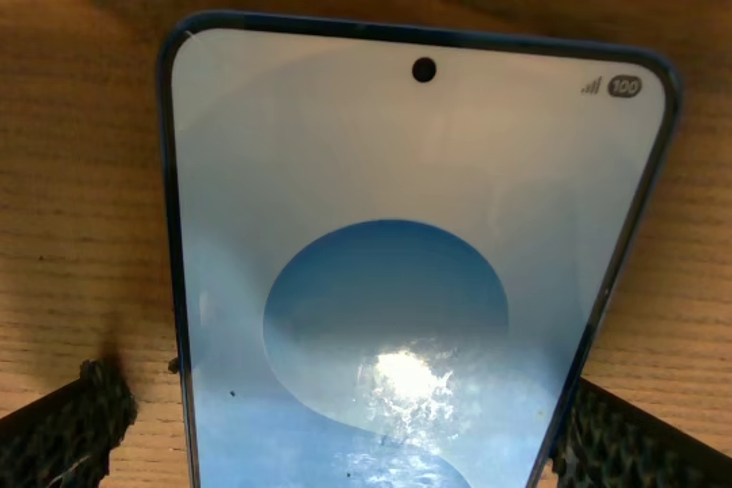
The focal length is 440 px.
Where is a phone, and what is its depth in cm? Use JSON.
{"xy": [414, 167], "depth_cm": 7.0}
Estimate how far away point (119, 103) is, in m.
0.072
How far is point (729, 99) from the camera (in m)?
0.072
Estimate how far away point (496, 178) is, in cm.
7.0
